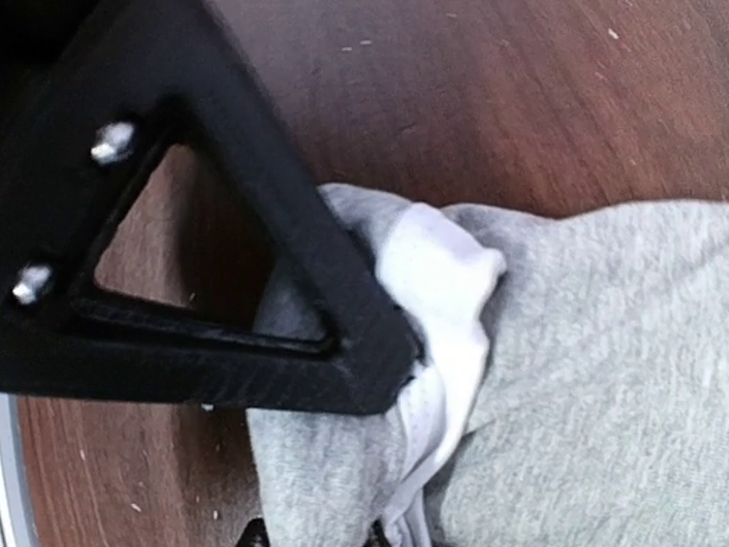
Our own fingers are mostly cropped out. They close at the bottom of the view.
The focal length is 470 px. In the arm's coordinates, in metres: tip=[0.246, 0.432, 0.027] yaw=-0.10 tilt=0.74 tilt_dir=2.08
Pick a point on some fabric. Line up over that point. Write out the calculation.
Fabric: pixel (586, 501)
Going straight down, the gripper lands at: (315, 539)
Gap right in the image ≈ 0.056 m
Gap up in the image ≈ 0.008 m
Image right, in the arm's axes = (cos(yaw), sin(yaw)) = (cos(-0.10), sin(-0.10)) = (0.995, -0.100)
Image up, in the arm's axes = (-sin(yaw), cos(yaw)) = (0.100, 0.995)
Move = gap right × image right + gap up × image up = 0.056 × (0.995, -0.100) + 0.008 × (0.100, 0.995) = (0.057, 0.002) m
Target = tip + move = (0.246, 0.432) + (0.057, 0.002) = (0.303, 0.434) m
Distance to move = √(0.057² + 0.002²) = 0.057 m
Lined up already (within 0.02 m)? 0.057 ≥ 0.02, so no
